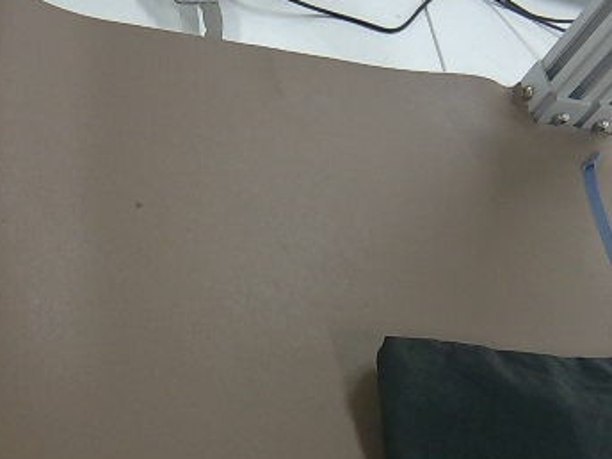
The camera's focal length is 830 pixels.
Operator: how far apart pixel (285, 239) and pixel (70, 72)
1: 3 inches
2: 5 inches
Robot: 2
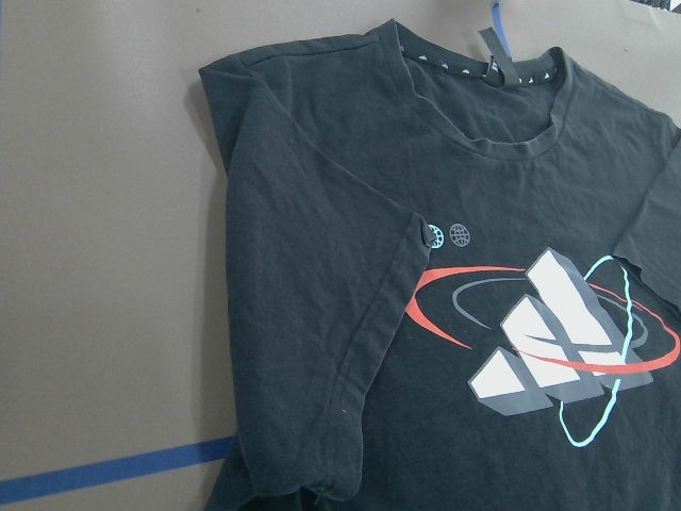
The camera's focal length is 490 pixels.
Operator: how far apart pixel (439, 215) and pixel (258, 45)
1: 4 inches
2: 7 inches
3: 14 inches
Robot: 2
